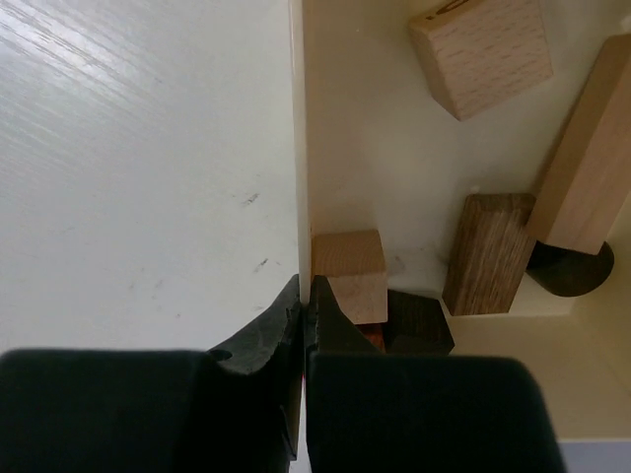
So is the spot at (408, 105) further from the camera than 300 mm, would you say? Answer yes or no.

no

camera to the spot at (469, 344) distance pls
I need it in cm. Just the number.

19.8

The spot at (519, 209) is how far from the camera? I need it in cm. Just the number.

16.4

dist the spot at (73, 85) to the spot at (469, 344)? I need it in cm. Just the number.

20.7

